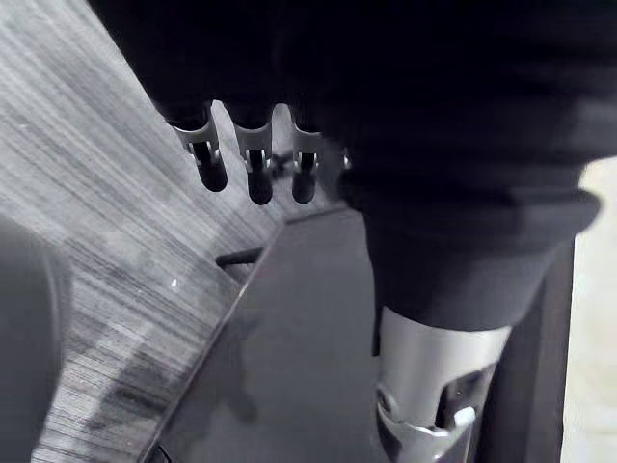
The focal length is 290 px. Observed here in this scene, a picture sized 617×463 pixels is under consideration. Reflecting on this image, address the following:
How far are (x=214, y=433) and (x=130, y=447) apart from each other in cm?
38.7

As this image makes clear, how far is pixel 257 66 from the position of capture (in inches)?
2.14

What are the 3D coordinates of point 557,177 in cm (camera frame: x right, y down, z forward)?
(3.6, -1.0, 4.4)

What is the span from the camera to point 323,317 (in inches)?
12.43

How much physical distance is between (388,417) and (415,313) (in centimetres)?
4.3

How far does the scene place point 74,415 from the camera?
1.615 feet

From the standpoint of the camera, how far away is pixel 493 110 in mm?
39

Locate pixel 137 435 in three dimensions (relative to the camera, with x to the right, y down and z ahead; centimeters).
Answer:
(-34.2, 37.0, 55.5)

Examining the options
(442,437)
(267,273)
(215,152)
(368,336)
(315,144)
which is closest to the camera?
(442,437)

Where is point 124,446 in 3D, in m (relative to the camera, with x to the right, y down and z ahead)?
(-0.357, 0.380, 0.540)

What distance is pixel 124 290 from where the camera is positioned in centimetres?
55.6

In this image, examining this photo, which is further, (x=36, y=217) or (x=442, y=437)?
(x=36, y=217)

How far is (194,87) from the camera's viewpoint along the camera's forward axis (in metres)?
0.067

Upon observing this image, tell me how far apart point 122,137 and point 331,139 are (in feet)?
2.185

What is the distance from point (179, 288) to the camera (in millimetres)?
625

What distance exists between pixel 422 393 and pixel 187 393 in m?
0.405

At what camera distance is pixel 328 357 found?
0.276 m

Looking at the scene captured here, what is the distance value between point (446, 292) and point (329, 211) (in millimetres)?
405

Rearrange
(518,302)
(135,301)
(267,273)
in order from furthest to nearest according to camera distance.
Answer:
(135,301), (267,273), (518,302)

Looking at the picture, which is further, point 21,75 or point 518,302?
point 21,75

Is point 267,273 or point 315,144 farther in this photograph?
point 267,273

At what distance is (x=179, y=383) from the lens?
2.019ft
